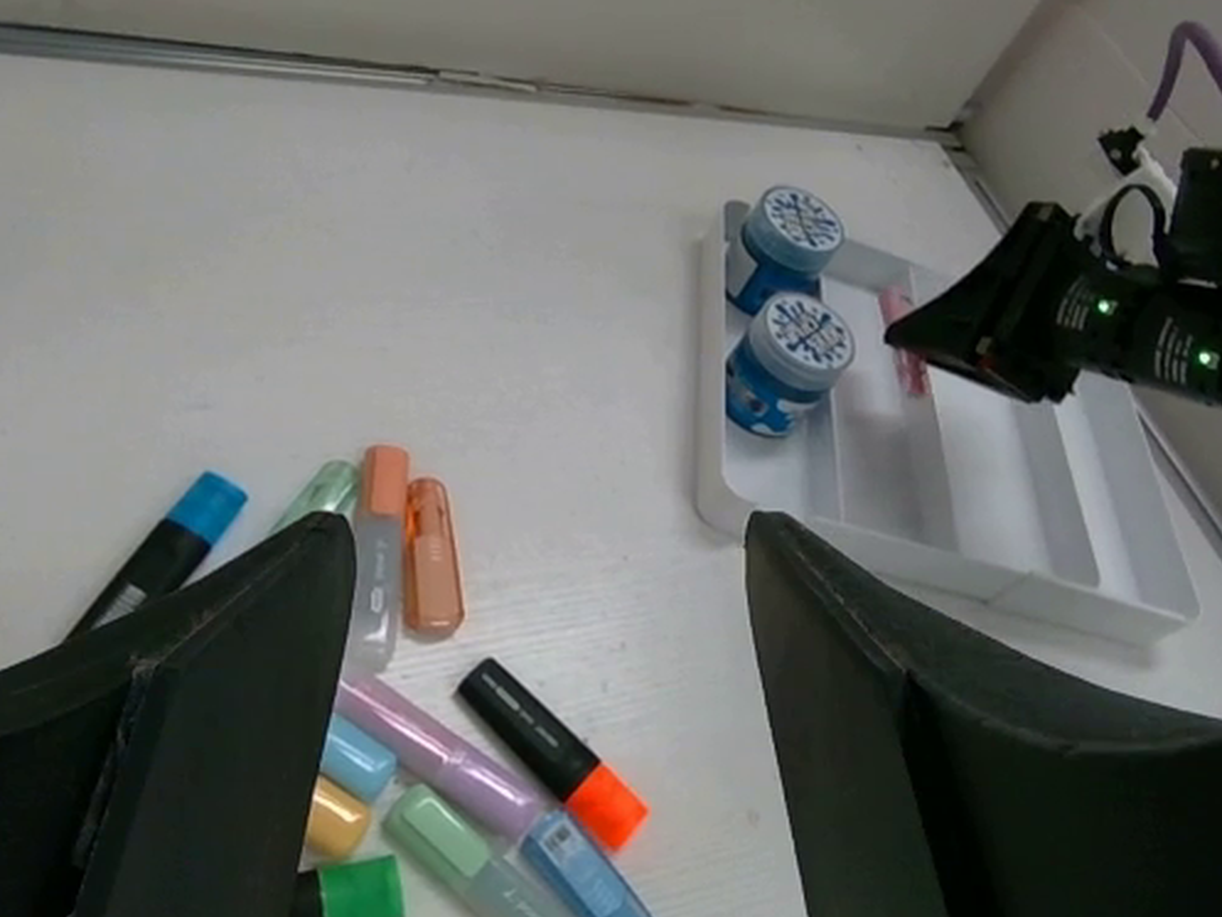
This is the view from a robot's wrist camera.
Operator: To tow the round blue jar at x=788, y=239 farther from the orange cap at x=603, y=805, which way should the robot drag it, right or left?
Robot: Right
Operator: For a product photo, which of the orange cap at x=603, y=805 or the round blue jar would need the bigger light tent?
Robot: The round blue jar
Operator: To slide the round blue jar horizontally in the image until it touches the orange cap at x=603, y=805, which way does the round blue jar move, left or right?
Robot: Left
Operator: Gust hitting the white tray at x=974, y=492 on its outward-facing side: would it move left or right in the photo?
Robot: Left
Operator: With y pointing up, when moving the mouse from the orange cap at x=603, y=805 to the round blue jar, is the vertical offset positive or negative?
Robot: Positive
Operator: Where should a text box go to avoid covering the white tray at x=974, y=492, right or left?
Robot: Left
